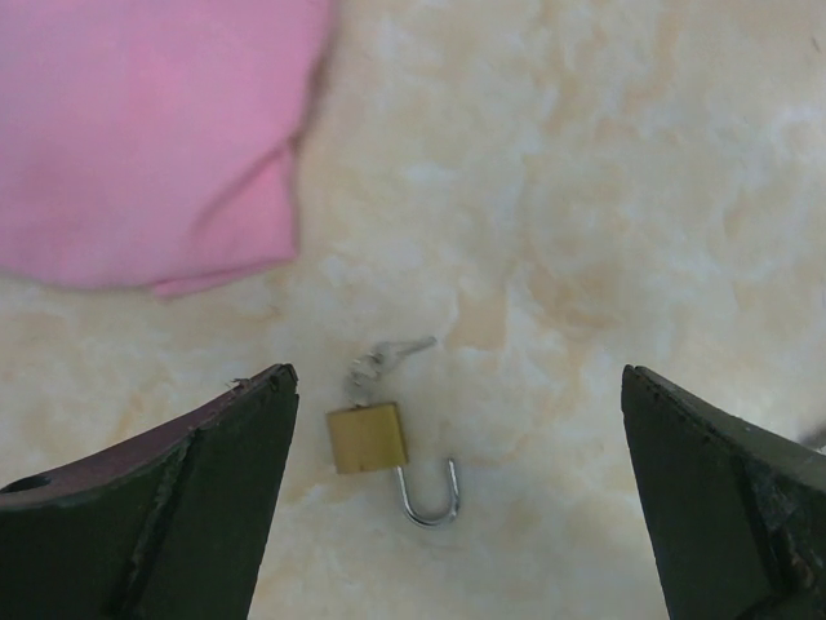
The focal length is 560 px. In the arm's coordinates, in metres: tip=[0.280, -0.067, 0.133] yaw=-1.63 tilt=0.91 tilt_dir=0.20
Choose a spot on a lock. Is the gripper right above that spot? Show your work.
Lock: pixel (363, 426)
Going straight down, the gripper lands at: (537, 350)
Gap right in the image ~ -0.084 m
Gap up in the image ~ -0.038 m
Image right, in the arm's axes = (cos(yaw), sin(yaw)) = (cos(-1.63), sin(-1.63)) = (-0.059, -0.998)
Image up, in the arm's axes = (-sin(yaw), cos(yaw)) = (0.998, -0.059)
Move = gap right * image right + gap up * image up = -0.084 * (-0.059, -0.998) + (-0.038) * (0.998, -0.059) = (-0.033, 0.086) m
New position = tip + move = (0.280, -0.067) + (-0.033, 0.086) = (0.247, 0.019) m
Length of the move = sqrt((-0.033)**2 + 0.086**2) = 0.092 m
Lined up (within 0.02 m)? 0.092 >= 0.02, so no
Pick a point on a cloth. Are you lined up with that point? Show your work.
Cloth: pixel (97, 175)
Going straight down, the gripper lands at: (537, 350)
Gap right in the image ~ -0.219 m
Gap up in the image ~ 0.088 m
Image right, in the arm's axes = (cos(yaw), sin(yaw)) = (cos(-1.63), sin(-1.63)) = (-0.059, -0.998)
Image up, in the arm's axes = (-sin(yaw), cos(yaw)) = (0.998, -0.059)
Move = gap right * image right + gap up * image up = -0.219 * (-0.059, -0.998) + 0.088 * (0.998, -0.059) = (0.101, 0.213) m
New position = tip + move = (0.280, -0.067) + (0.101, 0.213) = (0.381, 0.146) m
Length of the move = sqrt(0.101**2 + 0.213**2) = 0.236 m
Lined up (within 0.02 m)? 0.236 >= 0.02, so no
